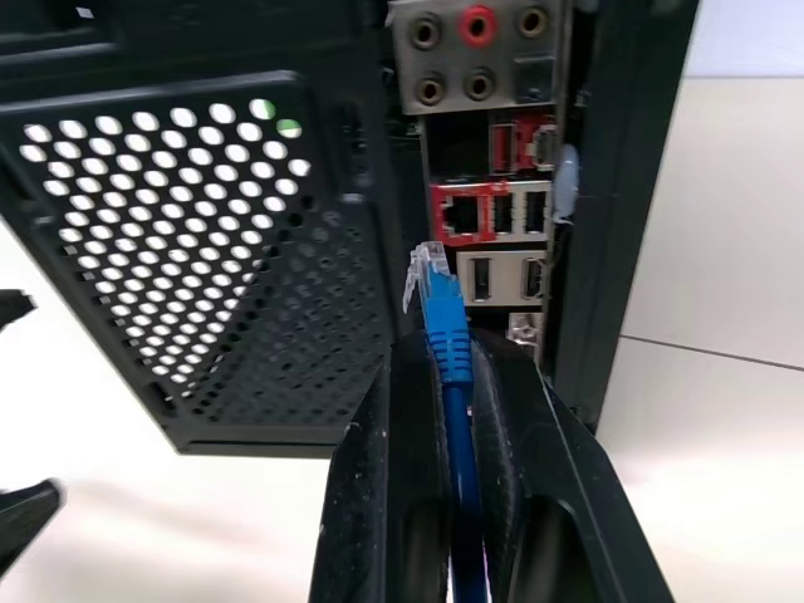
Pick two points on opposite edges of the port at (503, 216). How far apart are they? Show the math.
True size ~ 1.1 cm
Opposite edges: (503, 195), (503, 233)
Apparent size = 233 - 195 = 38 px
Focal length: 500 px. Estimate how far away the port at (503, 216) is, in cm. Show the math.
Distance = focal length * true size / apparent size = 500 * 1.1 / 38 = 14.5 cm
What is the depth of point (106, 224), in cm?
14.9
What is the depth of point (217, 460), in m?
0.23
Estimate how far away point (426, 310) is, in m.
0.10
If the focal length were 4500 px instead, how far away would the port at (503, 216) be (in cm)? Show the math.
Distance = focal length * true size / apparent size = 4500 * 1.1 / 38 = 130.3 cm
